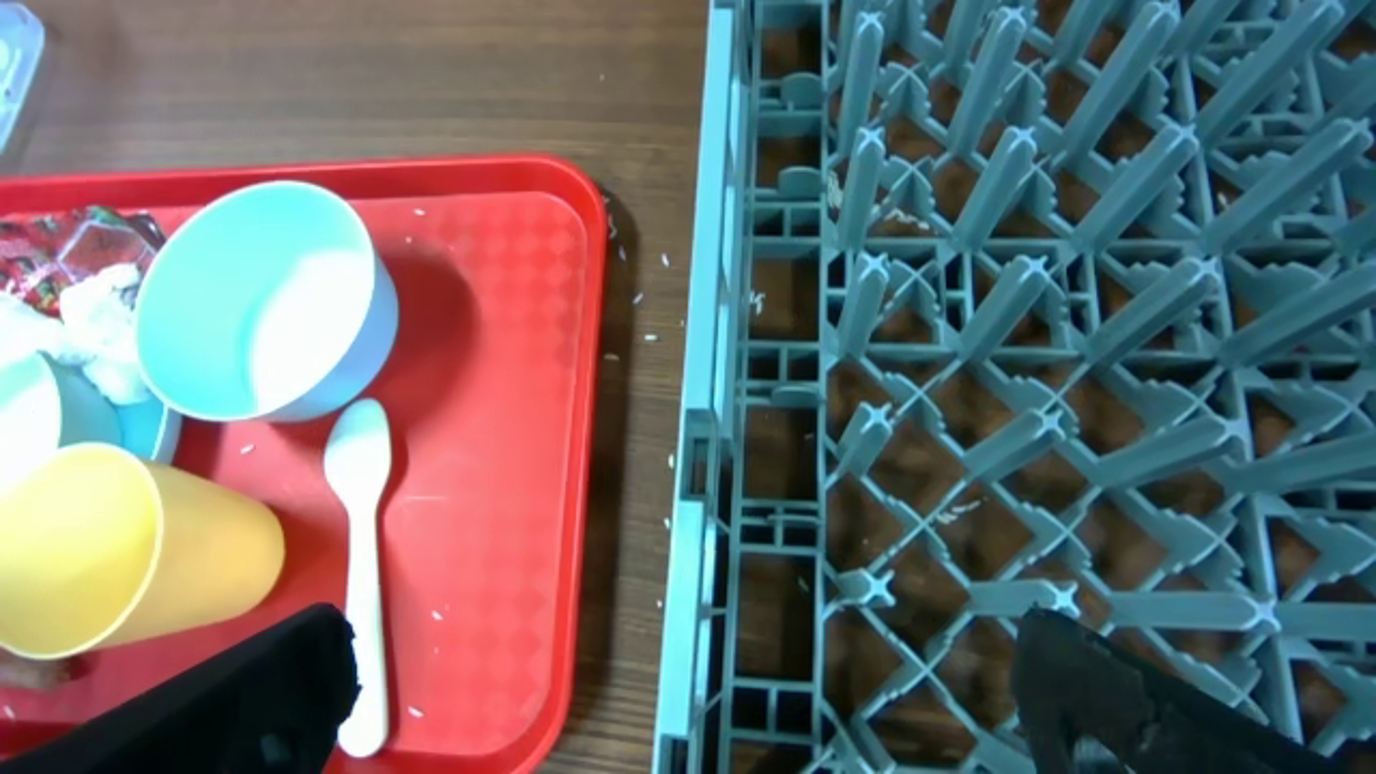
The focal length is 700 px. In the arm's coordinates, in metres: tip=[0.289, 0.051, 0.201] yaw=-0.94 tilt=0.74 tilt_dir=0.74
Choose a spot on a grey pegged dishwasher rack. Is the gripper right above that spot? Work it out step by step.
Grey pegged dishwasher rack: at (1125, 267)
Spot straight below the gripper: (730, 619)
Error right in the image ≈ 0.176 m
Error up in the image ≈ 0.148 m
Image right, in the arm's axes = (cos(yaw), sin(yaw)) = (cos(-0.94), sin(-0.94)) = (0.590, -0.808)
Image up, in the arm's axes = (-sin(yaw), cos(yaw)) = (0.808, 0.590)
Move = error right * image right + error up * image up = 0.176 * (0.590, -0.808) + 0.148 * (0.808, 0.590) = (0.223, -0.055) m
New position = tip + move = (0.289, 0.051) + (0.223, -0.055) = (0.512, -0.004) m
Length of the move = sqrt(0.223^2 + (-0.055)^2) = 0.230 m
Lined up (within 0.02 m)? 0.230 >= 0.02, so no
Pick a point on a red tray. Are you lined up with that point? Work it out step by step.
Red tray: at (484, 224)
Spot straight below the gripper: (730, 619)
Error right in the image ≈ -0.128 m
Error up in the image ≈ 0.196 m
Image right, in the arm's axes = (cos(yaw), sin(yaw)) = (cos(-0.94), sin(-0.94)) = (0.590, -0.808)
Image up, in the arm's axes = (-sin(yaw), cos(yaw)) = (0.808, 0.590)
Move = error right * image right + error up * image up = -0.128 * (0.590, -0.808) + 0.196 * (0.808, 0.590) = (0.083, 0.219) m
New position = tip + move = (0.289, 0.051) + (0.083, 0.219) = (0.372, 0.270) m
Length of the move = sqrt(0.083^2 + 0.219^2) = 0.234 m
Lined up (within 0.02 m)? 0.234 >= 0.02, so no
